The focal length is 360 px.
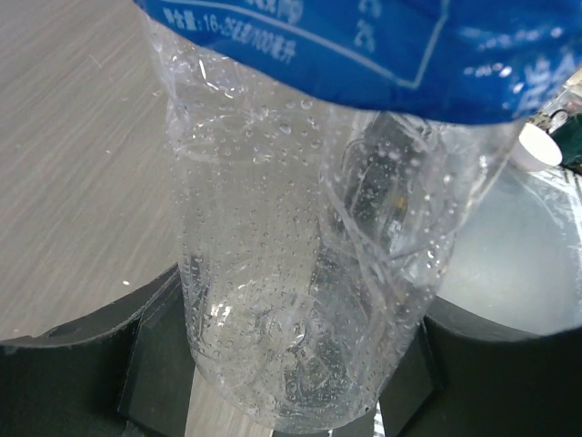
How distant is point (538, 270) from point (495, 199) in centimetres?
14.3

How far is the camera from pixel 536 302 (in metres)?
0.556

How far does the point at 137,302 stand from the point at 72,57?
539mm

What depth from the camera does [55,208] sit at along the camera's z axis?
1.243 ft

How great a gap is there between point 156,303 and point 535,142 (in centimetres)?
82.9

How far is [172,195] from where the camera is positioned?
1.430 feet

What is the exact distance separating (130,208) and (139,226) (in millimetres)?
25

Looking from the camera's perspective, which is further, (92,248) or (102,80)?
(102,80)

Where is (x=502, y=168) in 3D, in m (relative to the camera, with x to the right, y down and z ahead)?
(0.423, -0.104, 0.711)

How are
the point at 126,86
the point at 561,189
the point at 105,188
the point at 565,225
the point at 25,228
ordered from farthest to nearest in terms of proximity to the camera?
the point at 561,189, the point at 565,225, the point at 126,86, the point at 105,188, the point at 25,228

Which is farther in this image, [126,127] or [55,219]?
[126,127]

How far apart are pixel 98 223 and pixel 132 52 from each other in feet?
0.995

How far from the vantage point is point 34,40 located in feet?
1.591

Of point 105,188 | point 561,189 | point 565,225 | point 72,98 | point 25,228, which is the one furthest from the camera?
point 561,189

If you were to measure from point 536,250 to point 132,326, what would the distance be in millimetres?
715

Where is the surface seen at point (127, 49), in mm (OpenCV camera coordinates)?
(-250, -260, 539)

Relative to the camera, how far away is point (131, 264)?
377 millimetres

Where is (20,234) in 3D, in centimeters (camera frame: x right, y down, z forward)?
(-27.2, 1.4, 35.4)

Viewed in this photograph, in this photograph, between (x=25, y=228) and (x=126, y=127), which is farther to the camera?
(x=126, y=127)

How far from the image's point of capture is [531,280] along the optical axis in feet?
1.899

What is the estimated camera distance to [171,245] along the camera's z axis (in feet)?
1.324

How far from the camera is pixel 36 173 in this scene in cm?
39.2

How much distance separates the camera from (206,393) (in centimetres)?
33.8
